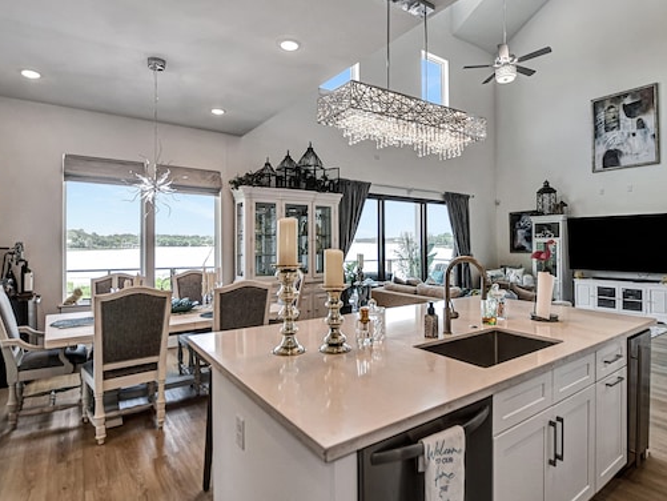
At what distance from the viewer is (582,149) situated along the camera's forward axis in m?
7.43

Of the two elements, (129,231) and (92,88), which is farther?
(129,231)

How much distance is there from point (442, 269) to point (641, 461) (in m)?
5.59

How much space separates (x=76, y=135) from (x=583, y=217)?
8.28m

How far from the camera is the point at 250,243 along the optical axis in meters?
5.09

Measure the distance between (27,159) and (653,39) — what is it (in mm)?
9558

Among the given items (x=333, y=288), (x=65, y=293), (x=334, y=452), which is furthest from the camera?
(x=65, y=293)

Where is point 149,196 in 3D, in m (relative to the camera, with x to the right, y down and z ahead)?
(-1.94, -0.58, 4.22)

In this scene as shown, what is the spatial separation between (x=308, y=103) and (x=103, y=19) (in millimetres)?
3833

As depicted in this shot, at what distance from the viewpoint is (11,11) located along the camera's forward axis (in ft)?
8.12

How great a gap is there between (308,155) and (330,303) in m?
4.44

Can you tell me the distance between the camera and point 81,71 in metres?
3.41

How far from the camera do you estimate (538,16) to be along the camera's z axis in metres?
8.04

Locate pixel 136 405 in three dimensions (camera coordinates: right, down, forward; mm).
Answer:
(-1549, 1222, 3177)

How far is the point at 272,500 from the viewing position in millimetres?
1237

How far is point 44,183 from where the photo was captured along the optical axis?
441cm

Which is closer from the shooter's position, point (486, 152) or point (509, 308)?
point (509, 308)

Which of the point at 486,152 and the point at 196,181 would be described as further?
the point at 486,152

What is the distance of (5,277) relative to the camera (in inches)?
155

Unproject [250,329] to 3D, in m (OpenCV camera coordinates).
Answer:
(-0.43, 0.41, 2.08)

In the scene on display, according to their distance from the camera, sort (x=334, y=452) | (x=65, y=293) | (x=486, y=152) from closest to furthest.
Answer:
(x=334, y=452) → (x=65, y=293) → (x=486, y=152)

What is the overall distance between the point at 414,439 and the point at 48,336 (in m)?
2.75

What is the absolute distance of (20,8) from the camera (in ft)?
8.02
